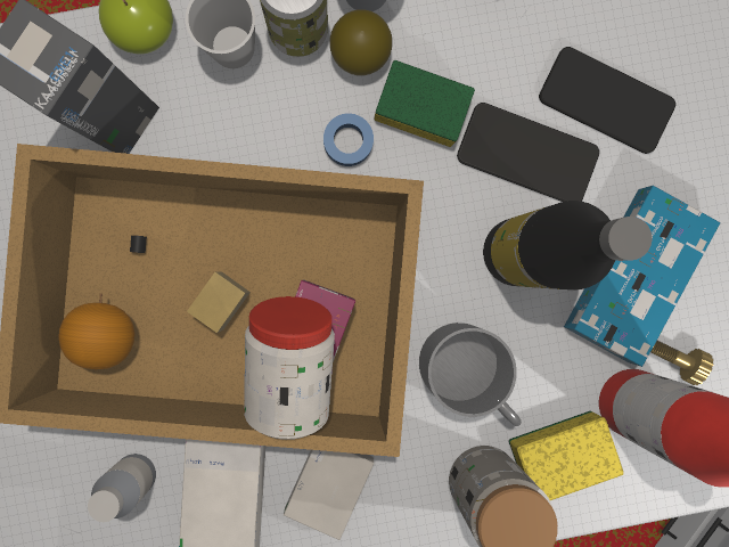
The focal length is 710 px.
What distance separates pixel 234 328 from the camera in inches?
30.44

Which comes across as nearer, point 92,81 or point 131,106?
point 92,81

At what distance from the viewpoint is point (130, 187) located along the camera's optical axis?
2.522ft

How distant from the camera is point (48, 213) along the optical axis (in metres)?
0.70

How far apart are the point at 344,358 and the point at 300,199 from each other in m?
0.18

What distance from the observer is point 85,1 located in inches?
65.65

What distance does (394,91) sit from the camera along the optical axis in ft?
2.44

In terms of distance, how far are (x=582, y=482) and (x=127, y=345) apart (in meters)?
0.50

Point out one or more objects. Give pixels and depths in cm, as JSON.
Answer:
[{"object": "mug", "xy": [469, 370], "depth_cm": 78.3}, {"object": "sponge", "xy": [424, 104], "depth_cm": 74.6}, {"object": "bottle", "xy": [563, 246], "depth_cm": 56.4}, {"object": "jar", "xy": [501, 500], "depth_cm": 63.5}]

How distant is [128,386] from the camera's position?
76.8cm

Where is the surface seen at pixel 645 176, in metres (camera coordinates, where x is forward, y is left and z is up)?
(0.796, -0.313, 0.109)

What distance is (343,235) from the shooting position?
0.78m

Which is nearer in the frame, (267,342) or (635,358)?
(267,342)

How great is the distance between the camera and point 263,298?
77.5 centimetres

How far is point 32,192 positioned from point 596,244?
0.51 meters

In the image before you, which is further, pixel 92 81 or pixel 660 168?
pixel 660 168

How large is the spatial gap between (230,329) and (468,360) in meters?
0.26

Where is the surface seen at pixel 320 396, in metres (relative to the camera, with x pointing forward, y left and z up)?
(0.635, 0.040, -0.110)
